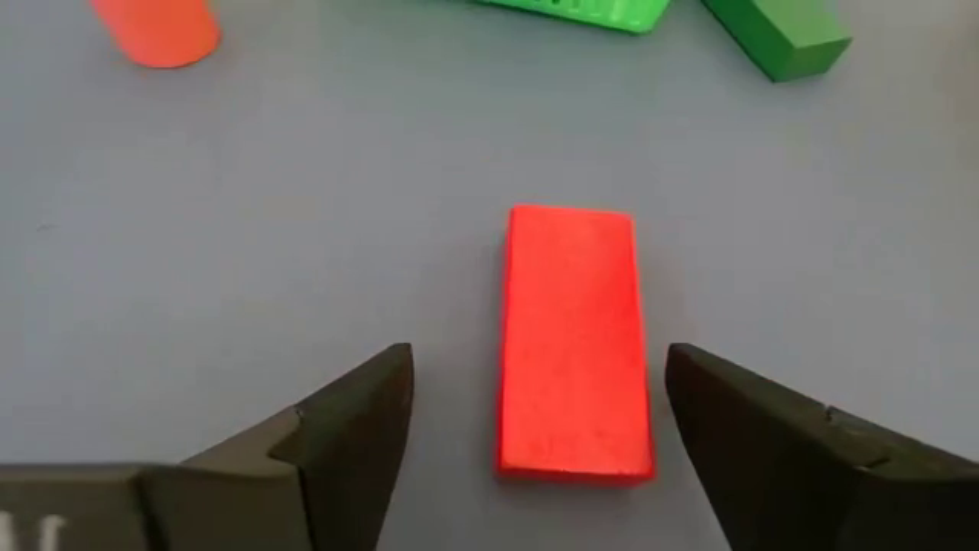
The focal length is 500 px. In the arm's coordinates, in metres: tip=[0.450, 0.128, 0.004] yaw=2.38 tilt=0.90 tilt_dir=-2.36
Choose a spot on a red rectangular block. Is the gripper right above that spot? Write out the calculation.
Red rectangular block: pixel (571, 345)
Going straight down, the gripper lands at: (538, 363)
Gap right in the picture ≈ 0.006 m
Gap up in the picture ≈ 0.000 m
Picture right, in the arm's axes = (cos(yaw), sin(yaw)) = (cos(2.38), sin(2.38)) = (-0.724, 0.690)
Picture up, in the arm's axes = (-sin(yaw), cos(yaw)) = (-0.690, -0.724)
Move = gap right × picture right + gap up × picture up = 0.006 × (-0.724, 0.690) + 0.000 × (-0.690, -0.724) = (-0.004, 0.004) m
Goal = tip + move = (0.450, 0.128) + (-0.004, 0.004) = (0.446, 0.132) m
Length of the move = √((-0.004)² + 0.004²) = 0.006 m
Lined up (within 0.02 m)? 0.006 < 0.02, so yes
